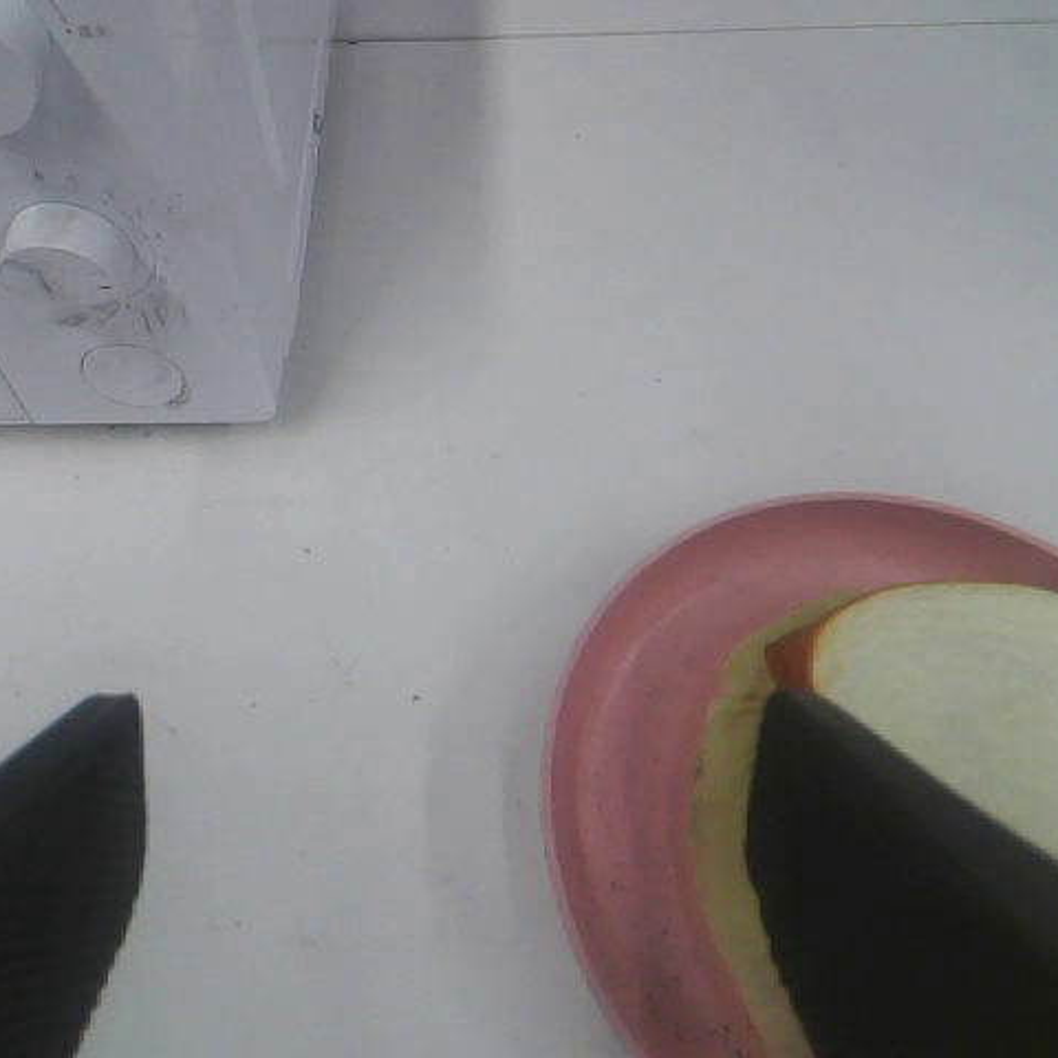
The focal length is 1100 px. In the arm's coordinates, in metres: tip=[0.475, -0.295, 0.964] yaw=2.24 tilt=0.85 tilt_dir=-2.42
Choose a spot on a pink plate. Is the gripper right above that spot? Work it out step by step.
Pink plate: pixel (596, 750)
Where the gripper would land: (477, 963)
Offset right in the image ≈ 0.038 m
Offset up in the image ≈ 0.061 m
Image right, in the arm's axes = (cos(yaw), sin(yaw)) = (cos(2.24), sin(2.24)) = (-0.620, 0.784)
Image up, in the arm's axes = (-sin(yaw), cos(yaw)) = (-0.784, -0.620)
Move = offset right · image right + offset up · image up = 0.038 · (-0.620, 0.784) + 0.061 · (-0.784, -0.620) = (-0.071, -0.008) m
Goal = tip + move = (0.475, -0.295) + (-0.071, -0.008) = (0.404, -0.303) m
Length of the move = √((-0.071)² + (-0.008)²) = 0.071 m
Lined up (within 0.02 m)? 0.071 ≥ 0.02, so no
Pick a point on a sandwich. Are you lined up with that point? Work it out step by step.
Sandwich: pixel (979, 684)
Where the gripper would land: (477, 963)
Offset right in the image ≈ 0.142 m
Offset up in the image ≈ 0.066 m
Image right, in the arm's axes = (cos(yaw), sin(yaw)) = (cos(2.24), sin(2.24)) = (-0.620, 0.784)
Image up, in the arm's axes = (-sin(yaw), cos(yaw)) = (-0.784, -0.620)
Move = offset right · image right + offset up · image up = 0.142 · (-0.620, 0.784) + 0.066 · (-0.784, -0.620) = (-0.140, 0.070) m
Goal = tip + move = (0.475, -0.295) + (-0.140, 0.070) = (0.335, -0.225) m
Length of the move = √((-0.140)² + 0.070²) = 0.157 m
Lined up (within 0.02 m)? 0.157 ≥ 0.02, so no
